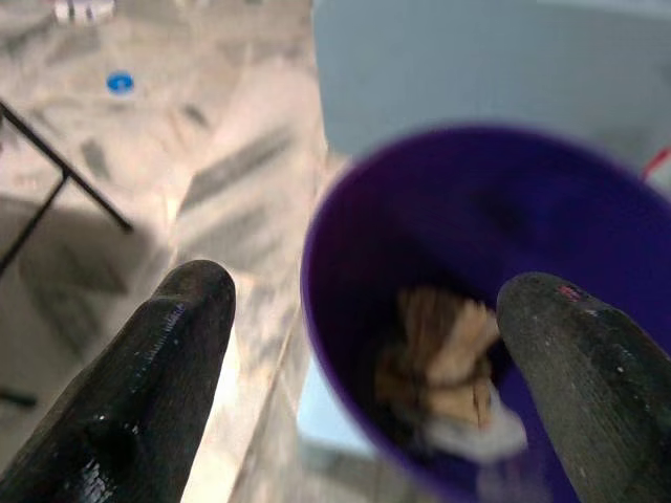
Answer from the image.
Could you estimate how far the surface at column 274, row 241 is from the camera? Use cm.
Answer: 94.2 cm, roughly.
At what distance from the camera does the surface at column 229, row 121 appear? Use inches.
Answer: That's 44.7 in.
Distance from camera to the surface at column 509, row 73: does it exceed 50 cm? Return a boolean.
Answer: false
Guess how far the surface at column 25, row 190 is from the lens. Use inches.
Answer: I'd say 40.2 in.
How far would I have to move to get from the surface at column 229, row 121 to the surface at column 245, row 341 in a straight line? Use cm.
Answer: That's roughly 61.5 cm.
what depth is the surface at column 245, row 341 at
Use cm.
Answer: 82.9 cm, roughly.
